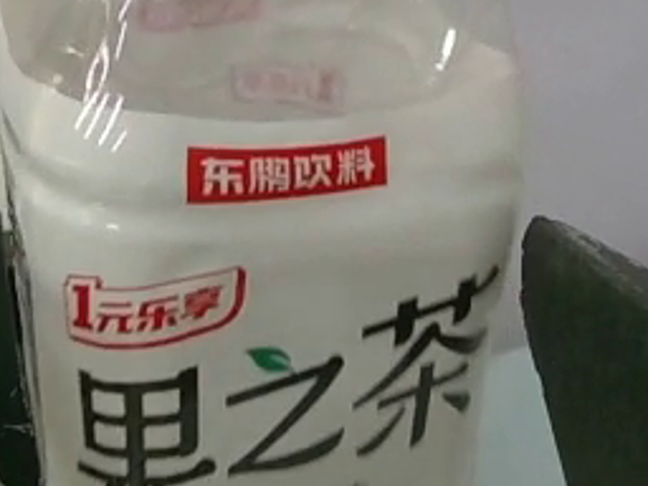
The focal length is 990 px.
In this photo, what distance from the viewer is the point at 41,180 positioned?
0.124 m

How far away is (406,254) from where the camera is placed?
0.131m

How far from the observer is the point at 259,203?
0.401ft

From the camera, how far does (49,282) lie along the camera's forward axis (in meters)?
0.127

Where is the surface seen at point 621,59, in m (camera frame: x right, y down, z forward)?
(0.249, -0.156, 0.842)

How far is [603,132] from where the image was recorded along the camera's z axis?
0.868 m

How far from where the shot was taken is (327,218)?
0.125m

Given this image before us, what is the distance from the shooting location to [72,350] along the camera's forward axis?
0.421 feet

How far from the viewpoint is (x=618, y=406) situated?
0.117m

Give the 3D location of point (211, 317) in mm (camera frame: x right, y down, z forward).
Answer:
(-14, 9, 126)

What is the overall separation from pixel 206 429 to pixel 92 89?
4.7 centimetres

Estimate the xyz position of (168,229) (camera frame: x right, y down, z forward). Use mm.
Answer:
(-19, -2, 121)

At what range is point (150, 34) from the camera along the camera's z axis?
0.125 metres

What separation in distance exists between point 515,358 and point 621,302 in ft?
2.502

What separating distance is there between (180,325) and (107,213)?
1.7 centimetres
